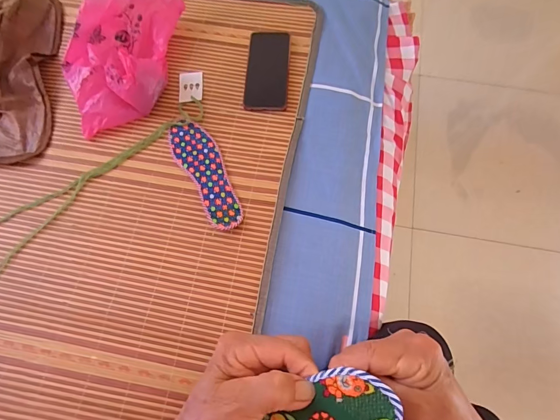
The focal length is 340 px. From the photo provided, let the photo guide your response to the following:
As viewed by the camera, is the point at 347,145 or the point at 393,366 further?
the point at 347,145

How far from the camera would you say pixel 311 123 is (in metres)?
0.58

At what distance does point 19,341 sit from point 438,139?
119.6cm

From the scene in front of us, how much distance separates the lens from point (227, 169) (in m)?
0.55

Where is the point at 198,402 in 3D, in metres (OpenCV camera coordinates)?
(-0.053, 0.127, 0.222)

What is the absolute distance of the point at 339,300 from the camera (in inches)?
19.90

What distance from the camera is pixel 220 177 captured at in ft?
1.80

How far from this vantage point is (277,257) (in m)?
0.51

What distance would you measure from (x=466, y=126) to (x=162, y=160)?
1.04 meters

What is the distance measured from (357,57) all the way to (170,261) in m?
0.49

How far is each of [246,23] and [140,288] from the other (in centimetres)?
52.7

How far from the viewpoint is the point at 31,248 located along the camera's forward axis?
528 mm

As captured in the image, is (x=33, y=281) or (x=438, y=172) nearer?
(x=33, y=281)

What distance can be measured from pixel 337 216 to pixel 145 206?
30.8 centimetres

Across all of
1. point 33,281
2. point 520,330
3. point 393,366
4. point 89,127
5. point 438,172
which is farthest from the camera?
point 438,172

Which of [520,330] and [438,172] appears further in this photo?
[438,172]

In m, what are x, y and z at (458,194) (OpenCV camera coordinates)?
(0.569, -0.049, 1.076)

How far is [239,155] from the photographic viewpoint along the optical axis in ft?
1.85

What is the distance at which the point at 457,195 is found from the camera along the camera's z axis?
3.524 ft

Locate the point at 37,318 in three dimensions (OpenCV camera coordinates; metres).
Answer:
(-0.352, 0.158, 0.489)

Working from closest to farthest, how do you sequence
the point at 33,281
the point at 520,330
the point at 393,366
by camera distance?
the point at 393,366
the point at 33,281
the point at 520,330

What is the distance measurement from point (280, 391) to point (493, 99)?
4.442 feet

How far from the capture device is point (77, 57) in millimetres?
581
